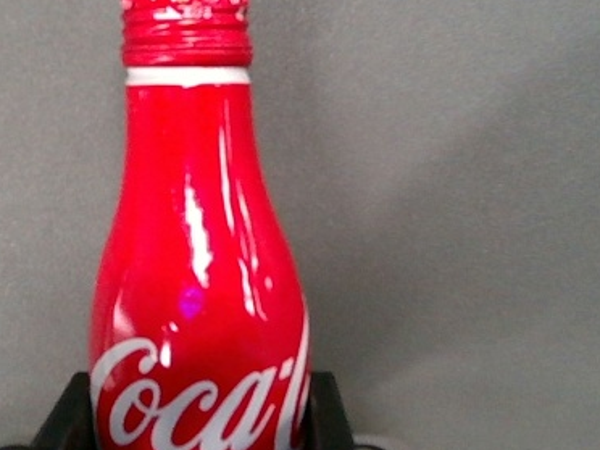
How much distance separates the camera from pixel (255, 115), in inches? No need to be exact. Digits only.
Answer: 6
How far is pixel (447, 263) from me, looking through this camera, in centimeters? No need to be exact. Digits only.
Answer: 18
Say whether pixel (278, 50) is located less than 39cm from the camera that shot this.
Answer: Yes.
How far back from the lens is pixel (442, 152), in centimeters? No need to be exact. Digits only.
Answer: 17
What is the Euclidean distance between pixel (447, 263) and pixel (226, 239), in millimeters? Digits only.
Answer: 75
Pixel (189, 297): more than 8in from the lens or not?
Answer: No.
